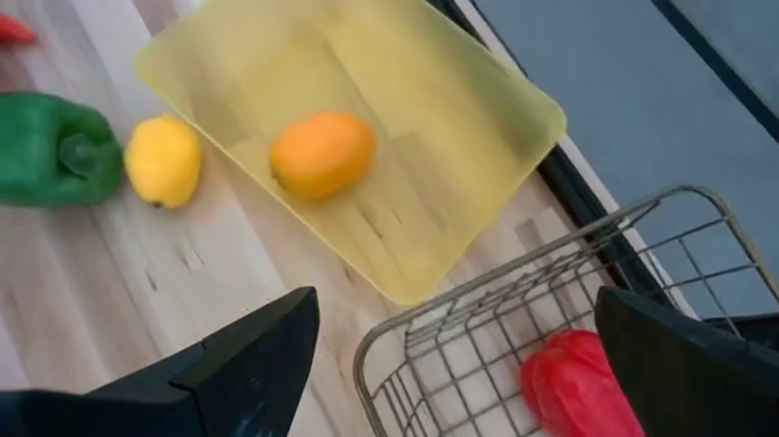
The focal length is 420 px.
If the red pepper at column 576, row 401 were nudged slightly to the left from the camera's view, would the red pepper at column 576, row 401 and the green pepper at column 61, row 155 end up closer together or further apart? closer together
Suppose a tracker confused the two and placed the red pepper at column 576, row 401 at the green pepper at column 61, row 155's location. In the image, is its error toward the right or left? left
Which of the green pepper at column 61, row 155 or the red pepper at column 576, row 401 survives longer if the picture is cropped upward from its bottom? the green pepper
